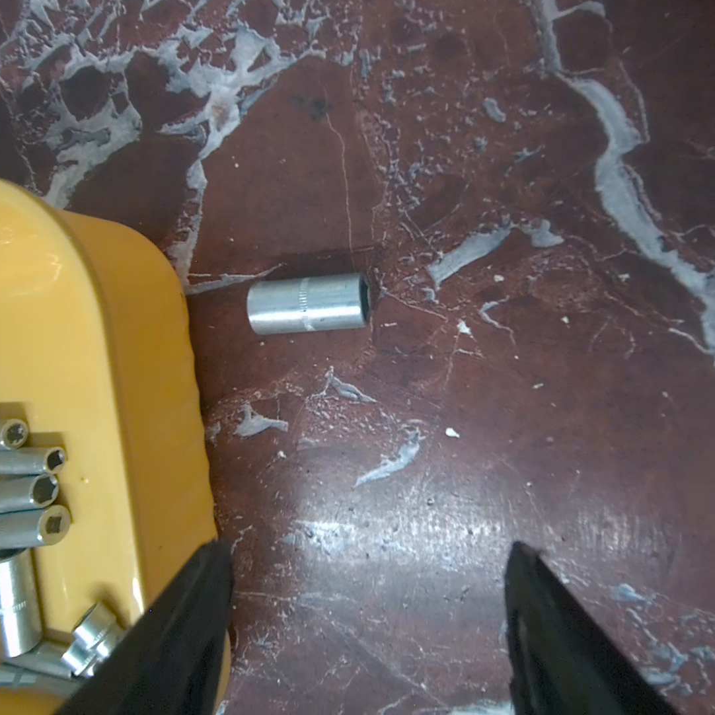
Looking through the camera, the larger socket is about 16.9 cm away.
To grasp the larger socket, the jaws have to slide left.
